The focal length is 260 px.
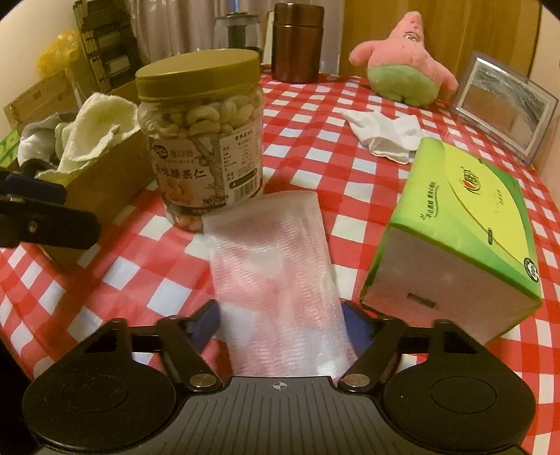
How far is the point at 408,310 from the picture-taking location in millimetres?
141

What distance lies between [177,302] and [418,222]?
6.07 inches

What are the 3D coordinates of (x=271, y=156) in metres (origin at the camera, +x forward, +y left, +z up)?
(0.287, 0.007, 0.096)

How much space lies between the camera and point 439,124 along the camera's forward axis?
14.77 inches

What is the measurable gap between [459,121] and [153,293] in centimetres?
59.3

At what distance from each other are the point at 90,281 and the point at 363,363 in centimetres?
20.9

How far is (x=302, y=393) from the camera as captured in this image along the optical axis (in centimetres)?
5.2

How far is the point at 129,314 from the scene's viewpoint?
158 millimetres

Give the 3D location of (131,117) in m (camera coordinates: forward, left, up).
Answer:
(0.230, 0.160, 0.135)

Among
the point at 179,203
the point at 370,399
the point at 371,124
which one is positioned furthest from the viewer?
the point at 371,124

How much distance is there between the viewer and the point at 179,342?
0.073 meters

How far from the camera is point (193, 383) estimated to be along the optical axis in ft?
0.177

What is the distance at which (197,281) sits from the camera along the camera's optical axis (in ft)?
0.587

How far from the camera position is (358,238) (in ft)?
0.666

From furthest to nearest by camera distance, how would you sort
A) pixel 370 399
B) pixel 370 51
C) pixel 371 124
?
pixel 370 51 → pixel 371 124 → pixel 370 399

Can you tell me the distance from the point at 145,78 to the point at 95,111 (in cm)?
12.5

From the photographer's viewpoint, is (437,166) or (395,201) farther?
(395,201)

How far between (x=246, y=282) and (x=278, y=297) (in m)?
0.025

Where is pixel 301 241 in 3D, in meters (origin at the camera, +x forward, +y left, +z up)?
(0.196, -0.018, 0.000)

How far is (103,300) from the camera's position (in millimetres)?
164

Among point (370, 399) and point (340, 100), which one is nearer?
point (370, 399)

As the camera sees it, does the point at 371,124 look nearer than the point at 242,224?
No

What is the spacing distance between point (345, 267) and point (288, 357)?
3.07 inches
